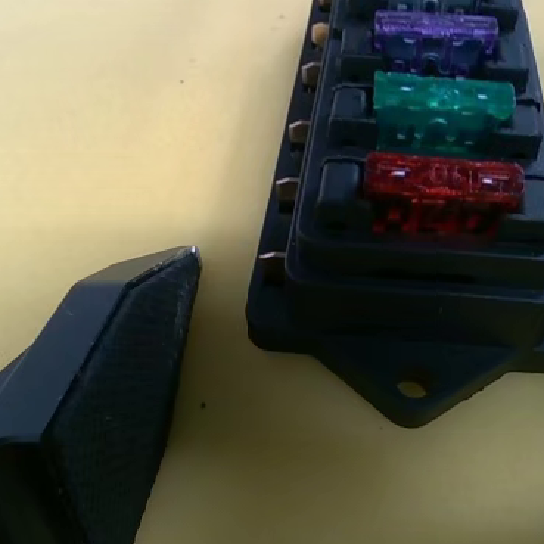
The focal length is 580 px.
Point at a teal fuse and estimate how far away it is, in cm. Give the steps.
Position in the image: (425, 114)
Opposite edges: (375, 109), (507, 121)
Apparent size = sqrt((507 - 375)^2 + (121 - 109)^2) = 133 px
Physical size ≈ 2.0 cm
Distance = focal length * physical size / apparent size = 580 * 2.0 / 133 = 8.7 cm
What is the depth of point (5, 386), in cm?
6.1
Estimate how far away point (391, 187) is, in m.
0.076
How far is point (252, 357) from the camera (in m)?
0.095
